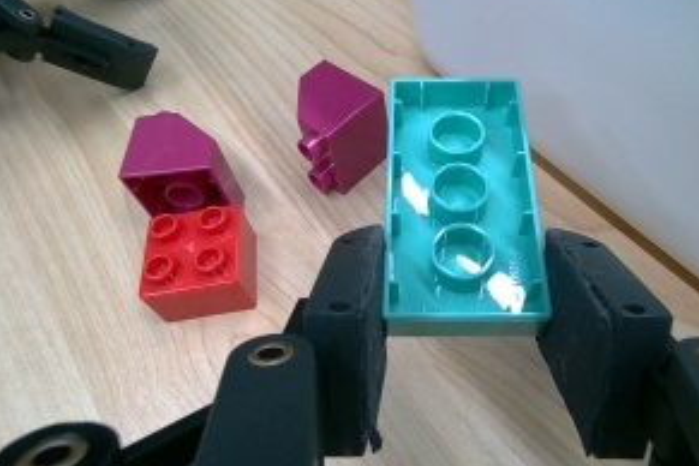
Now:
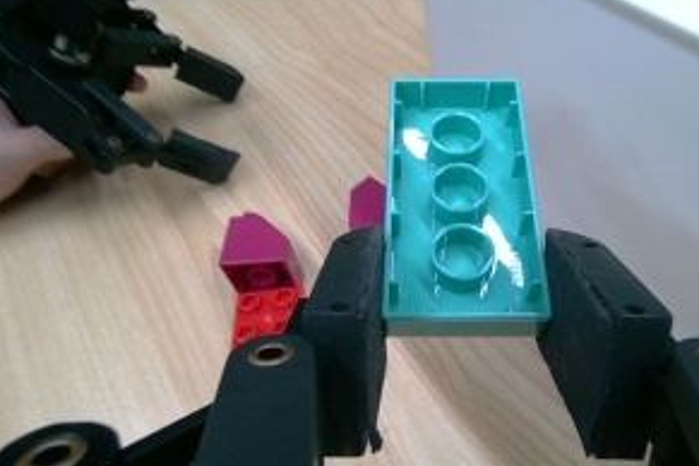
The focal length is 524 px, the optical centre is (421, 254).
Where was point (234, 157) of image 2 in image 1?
[148, 51]
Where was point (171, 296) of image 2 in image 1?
[67, 230]
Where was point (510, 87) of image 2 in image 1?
moved
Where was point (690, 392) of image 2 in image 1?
on the gripper
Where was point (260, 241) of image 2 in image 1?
[178, 146]
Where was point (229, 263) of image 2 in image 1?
[134, 174]
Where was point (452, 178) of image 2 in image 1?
moved
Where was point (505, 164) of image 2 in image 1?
moved
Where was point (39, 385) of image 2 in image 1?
out of view
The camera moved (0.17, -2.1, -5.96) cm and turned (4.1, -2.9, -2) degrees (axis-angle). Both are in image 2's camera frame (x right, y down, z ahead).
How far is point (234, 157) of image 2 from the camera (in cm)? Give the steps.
Same point in image 1: (148, 51)
Lens distortion: small
Corrected for the turn = (148, 51) rotated by (-4.1, 2.9, 2) degrees = (193, 89)
Shift in y = 89 - 157 = -68 px
Pixels from centre = 89 - 254 = -165 px
Depth = (focal length * move down - pixels from centre * move ahead) / shift = (524 * (-2.1) - (-165) * (-5.96)) / (-68) = (-1100.4 - 983.4) / (-68) = -2083.8 / (-68) = 30.6 cm
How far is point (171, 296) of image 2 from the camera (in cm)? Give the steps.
Same point in image 1: (67, 230)
Lens distortion: small
Corrected for the turn = (67, 230) rotated by (-4.1, 2.9, 2) degrees = (105, 256)
Shift in x = 105 - 171 = -66 px
Pixels from centre = 105 - 421 = -316 px
Depth = (focal length * move right - pixels from centre * move ahead) / shift = (524 * 0.17 - (-316) * (-5.96)) / (-66) = (89.08 - 1883.36) / (-66) = -1794.28 / (-66) = 27.2 cm
